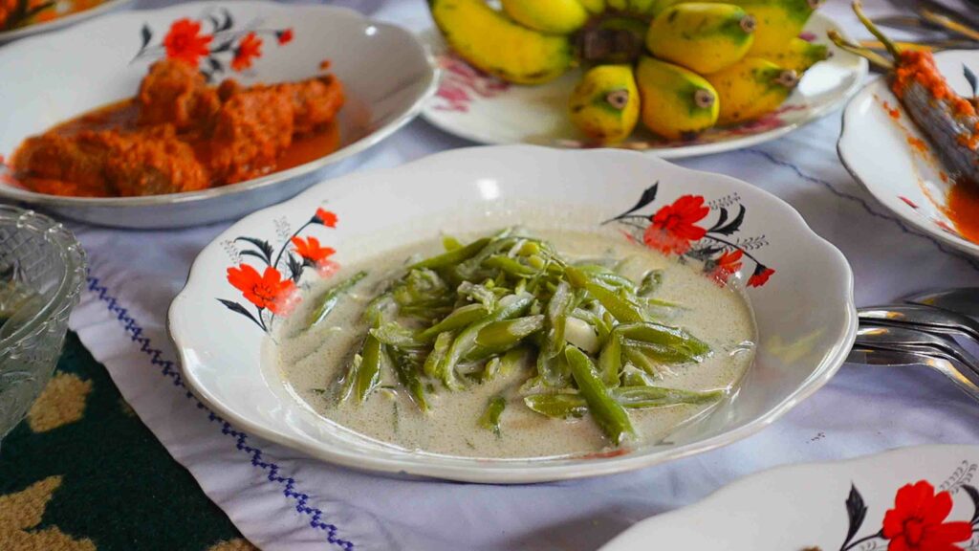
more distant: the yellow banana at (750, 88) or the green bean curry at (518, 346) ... yellow banana
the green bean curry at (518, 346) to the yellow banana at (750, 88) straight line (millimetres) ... 201
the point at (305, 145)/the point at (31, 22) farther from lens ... point at (31, 22)
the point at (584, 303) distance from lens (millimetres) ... 460
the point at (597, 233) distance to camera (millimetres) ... 520
